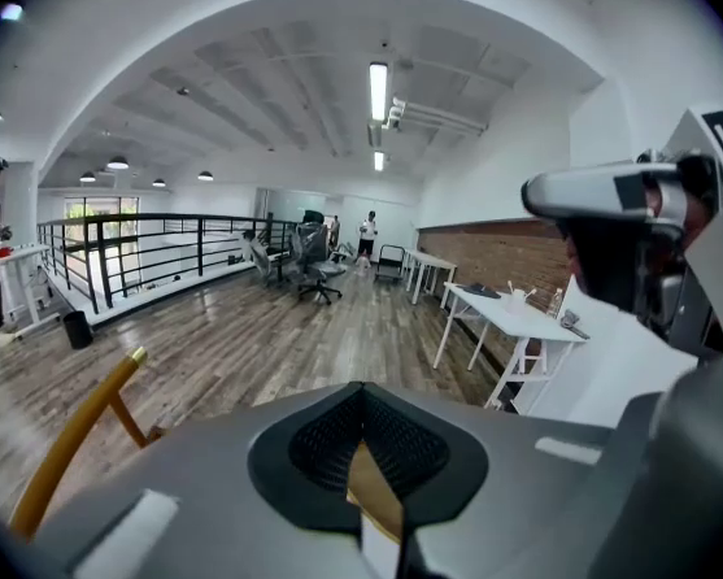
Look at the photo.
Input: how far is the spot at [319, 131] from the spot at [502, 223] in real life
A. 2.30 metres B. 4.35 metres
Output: B
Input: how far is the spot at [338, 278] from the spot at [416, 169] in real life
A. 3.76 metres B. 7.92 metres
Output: A
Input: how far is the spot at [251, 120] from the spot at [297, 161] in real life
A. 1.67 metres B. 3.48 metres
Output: A
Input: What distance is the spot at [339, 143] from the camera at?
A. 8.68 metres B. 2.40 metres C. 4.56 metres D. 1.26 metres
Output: C
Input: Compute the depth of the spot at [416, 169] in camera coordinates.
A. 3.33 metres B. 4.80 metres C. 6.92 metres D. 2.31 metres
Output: B
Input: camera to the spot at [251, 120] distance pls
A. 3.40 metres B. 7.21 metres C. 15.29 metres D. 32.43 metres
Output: A
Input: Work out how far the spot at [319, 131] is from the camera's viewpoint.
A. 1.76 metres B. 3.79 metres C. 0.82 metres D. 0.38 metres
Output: B
